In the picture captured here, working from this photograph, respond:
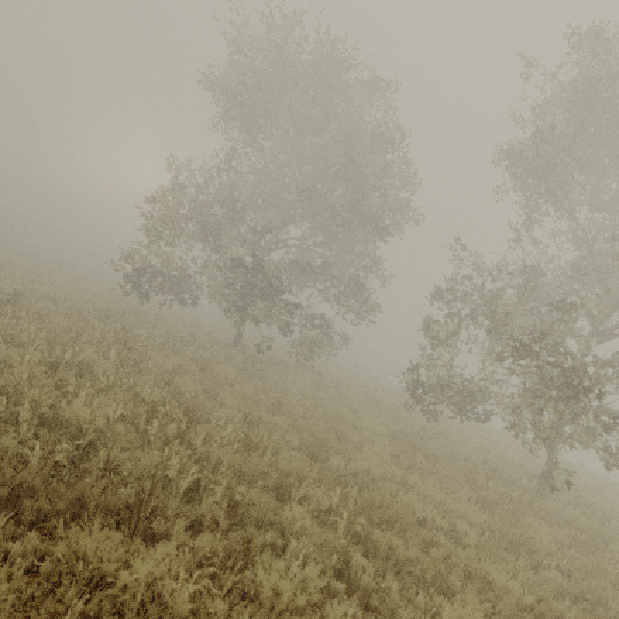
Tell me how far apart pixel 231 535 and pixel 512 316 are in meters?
11.6

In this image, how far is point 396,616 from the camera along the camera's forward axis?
14.3 ft

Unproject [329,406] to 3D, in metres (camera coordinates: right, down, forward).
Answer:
(0.74, 3.41, 15.33)

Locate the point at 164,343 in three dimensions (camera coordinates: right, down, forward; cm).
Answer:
(-473, 122, 1564)

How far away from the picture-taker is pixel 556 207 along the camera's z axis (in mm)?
14720

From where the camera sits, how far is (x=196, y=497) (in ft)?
18.9

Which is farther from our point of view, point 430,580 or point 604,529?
point 604,529

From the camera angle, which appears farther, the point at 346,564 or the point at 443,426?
the point at 443,426

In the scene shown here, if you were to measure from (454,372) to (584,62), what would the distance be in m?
9.15

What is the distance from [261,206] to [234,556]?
21.0 meters

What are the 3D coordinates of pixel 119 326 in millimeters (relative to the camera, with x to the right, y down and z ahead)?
(-5561, 593, 14195)

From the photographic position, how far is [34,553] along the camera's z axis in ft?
12.8

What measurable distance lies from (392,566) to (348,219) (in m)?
15.3

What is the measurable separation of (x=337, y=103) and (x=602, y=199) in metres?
11.5

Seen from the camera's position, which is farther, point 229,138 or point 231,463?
point 229,138

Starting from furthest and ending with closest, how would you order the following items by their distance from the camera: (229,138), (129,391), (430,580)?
(229,138), (129,391), (430,580)

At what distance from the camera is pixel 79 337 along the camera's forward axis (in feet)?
37.6

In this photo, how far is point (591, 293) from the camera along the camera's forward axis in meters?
15.4

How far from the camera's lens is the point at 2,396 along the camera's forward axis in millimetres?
5771

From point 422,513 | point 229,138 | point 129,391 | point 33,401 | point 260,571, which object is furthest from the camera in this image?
point 229,138

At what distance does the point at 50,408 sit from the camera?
671 cm

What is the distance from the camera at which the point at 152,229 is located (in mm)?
18948
